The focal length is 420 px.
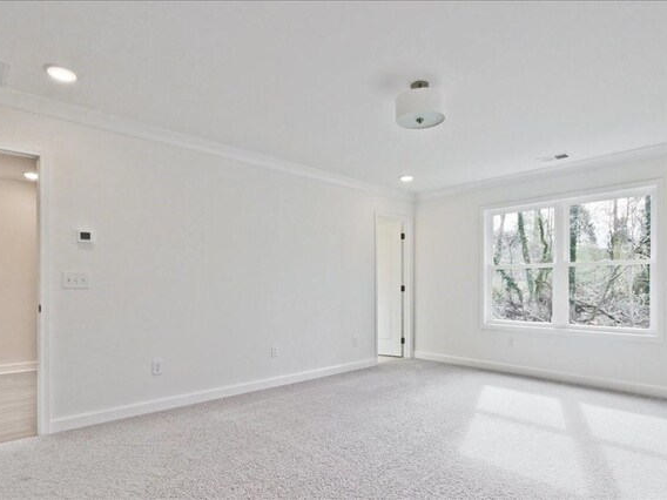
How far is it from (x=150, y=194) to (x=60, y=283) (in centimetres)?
97

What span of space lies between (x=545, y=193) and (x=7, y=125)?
5.10 metres

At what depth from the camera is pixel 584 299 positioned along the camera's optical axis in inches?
182

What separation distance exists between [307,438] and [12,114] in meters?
3.03

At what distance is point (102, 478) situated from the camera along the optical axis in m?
2.34

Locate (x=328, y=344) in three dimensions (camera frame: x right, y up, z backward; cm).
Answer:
(-6, -110, -492)

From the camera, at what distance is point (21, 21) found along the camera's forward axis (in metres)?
2.12

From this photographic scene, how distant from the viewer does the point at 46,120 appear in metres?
3.09

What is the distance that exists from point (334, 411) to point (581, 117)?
10.1ft

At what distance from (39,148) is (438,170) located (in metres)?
3.79

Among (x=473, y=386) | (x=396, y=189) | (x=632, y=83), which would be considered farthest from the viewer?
(x=396, y=189)

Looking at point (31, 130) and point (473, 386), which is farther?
point (473, 386)

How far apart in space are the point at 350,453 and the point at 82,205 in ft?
8.71

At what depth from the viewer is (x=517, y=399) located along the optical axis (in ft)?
12.6

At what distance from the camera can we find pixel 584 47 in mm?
2293

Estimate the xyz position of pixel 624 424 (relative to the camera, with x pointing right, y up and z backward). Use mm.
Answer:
(2221, -1331, -3181)

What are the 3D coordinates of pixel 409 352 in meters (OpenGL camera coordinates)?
(1.09, -1.47, -6.01)

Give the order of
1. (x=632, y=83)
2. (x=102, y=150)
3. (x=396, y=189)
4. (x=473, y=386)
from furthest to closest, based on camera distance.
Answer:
(x=396, y=189) > (x=473, y=386) > (x=102, y=150) > (x=632, y=83)

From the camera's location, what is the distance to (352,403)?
3.76 metres

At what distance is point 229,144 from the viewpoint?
4.01 meters

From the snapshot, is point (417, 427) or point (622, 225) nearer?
point (417, 427)

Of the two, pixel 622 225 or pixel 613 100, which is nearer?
pixel 613 100

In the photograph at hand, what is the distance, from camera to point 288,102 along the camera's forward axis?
3055 millimetres
